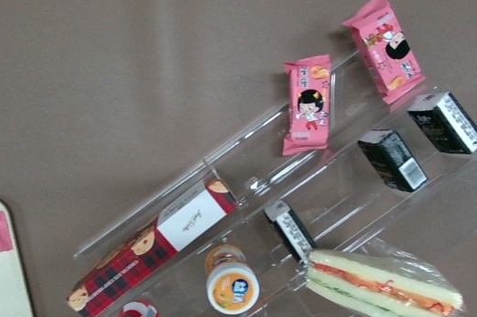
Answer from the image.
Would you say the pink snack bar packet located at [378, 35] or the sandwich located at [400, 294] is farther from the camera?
the pink snack bar packet

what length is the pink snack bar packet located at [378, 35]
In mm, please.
118 mm

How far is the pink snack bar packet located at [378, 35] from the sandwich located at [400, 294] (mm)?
312 mm

